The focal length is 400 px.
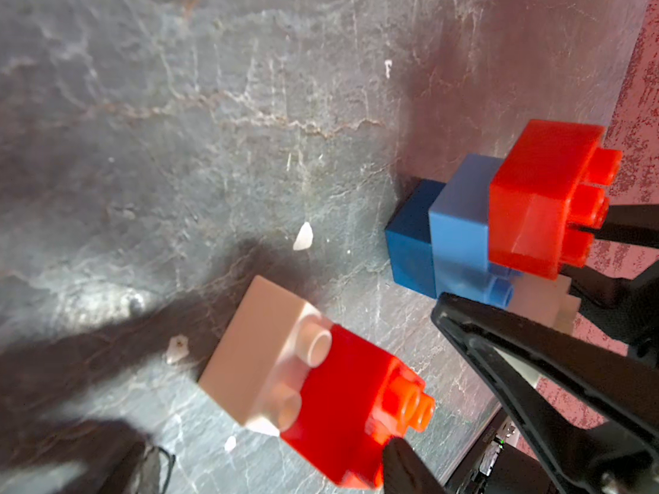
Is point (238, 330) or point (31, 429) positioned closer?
point (31, 429)

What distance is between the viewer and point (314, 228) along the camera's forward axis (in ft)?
0.41

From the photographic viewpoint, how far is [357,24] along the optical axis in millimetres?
115

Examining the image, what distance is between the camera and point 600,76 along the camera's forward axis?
0.44 meters

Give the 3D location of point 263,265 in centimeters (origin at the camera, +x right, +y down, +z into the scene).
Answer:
(-1.9, 0.5, 11.1)

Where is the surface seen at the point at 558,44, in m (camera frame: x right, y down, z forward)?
(0.148, -0.126, 0.288)

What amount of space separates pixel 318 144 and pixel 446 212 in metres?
0.05

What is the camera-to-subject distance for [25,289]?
0.06 m

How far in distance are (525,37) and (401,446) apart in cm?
22.3

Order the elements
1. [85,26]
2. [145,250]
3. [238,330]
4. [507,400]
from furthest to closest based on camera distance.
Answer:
[507,400] → [238,330] → [145,250] → [85,26]

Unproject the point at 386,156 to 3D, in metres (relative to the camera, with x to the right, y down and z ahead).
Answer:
(0.019, -0.031, 0.149)

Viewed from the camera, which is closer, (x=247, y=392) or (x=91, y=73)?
(x=91, y=73)

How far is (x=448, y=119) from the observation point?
7.19 inches

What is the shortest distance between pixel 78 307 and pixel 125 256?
0.041 ft

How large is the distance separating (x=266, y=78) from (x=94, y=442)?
87 millimetres

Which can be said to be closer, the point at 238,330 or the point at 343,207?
the point at 238,330

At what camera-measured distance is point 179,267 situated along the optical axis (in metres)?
0.09

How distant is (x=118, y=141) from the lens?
0.07 metres

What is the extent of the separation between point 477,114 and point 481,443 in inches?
14.61

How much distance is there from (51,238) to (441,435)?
1.103 ft

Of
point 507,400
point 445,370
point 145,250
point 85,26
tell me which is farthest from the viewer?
point 445,370

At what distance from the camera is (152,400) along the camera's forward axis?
92 mm

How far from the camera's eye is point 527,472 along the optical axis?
0.44m
